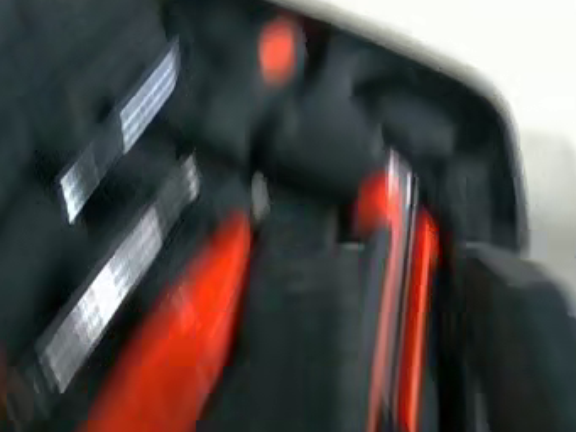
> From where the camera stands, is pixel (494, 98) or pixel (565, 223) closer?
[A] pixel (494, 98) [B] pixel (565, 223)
A
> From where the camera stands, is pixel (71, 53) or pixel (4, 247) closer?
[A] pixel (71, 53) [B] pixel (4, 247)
B
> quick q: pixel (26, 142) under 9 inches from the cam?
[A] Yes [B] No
A
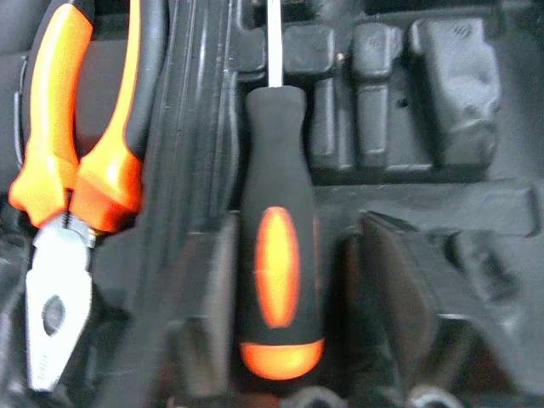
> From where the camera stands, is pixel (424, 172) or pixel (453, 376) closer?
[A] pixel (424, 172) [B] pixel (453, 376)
B
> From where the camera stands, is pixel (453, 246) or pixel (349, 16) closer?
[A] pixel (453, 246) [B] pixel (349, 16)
A
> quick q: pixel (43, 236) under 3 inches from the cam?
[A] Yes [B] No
B
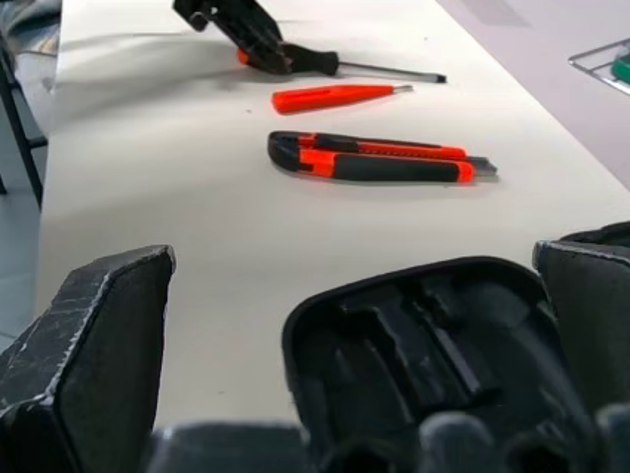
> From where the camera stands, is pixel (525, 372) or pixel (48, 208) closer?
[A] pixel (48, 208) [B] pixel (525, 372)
B
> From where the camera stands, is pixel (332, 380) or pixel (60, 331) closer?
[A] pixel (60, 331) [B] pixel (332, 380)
A
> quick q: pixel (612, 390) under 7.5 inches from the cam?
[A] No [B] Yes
B
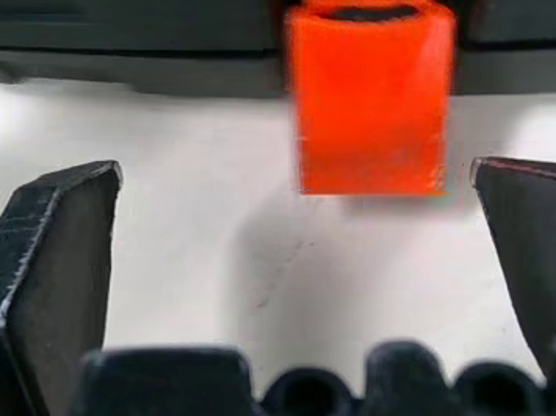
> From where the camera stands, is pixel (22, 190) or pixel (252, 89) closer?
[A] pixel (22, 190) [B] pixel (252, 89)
A
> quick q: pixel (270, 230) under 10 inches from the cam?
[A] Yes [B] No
A
